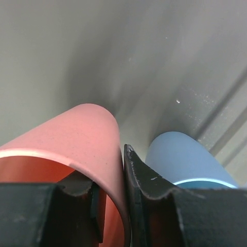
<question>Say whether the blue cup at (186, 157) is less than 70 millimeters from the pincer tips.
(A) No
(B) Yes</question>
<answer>(B) Yes</answer>
